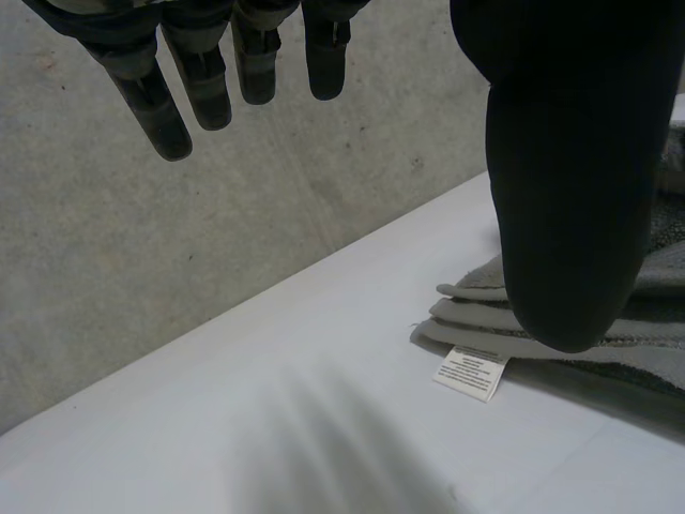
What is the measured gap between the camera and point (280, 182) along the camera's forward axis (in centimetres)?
67.0

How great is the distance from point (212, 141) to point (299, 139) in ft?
0.441

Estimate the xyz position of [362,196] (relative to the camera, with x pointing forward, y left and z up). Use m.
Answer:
(0.725, -0.032, 0.110)

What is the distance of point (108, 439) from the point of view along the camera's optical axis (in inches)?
16.53

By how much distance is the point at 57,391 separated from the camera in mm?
585

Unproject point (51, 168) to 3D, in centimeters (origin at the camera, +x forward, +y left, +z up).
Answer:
(55.3, 38.7, 12.2)

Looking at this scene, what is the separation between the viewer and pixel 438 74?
0.752m

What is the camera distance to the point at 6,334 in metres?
0.557

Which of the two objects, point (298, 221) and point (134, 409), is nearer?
point (134, 409)

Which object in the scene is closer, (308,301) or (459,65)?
(308,301)

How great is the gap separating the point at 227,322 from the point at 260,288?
3.51 inches

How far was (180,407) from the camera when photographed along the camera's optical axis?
42.3cm

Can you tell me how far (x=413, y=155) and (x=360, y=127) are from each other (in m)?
0.113

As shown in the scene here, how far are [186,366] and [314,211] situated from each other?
31.3 centimetres

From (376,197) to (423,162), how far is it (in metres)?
0.114

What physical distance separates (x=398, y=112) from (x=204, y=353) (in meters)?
0.506

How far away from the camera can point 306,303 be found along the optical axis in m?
0.552

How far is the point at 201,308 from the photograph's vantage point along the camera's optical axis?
25.43 inches

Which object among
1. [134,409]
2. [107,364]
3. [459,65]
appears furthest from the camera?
[459,65]

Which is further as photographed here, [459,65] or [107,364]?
[459,65]

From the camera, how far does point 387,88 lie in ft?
2.363

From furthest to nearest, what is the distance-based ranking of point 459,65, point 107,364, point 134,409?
point 459,65 > point 107,364 > point 134,409

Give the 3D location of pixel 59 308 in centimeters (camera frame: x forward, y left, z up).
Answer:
(57.6, 39.3, -6.7)
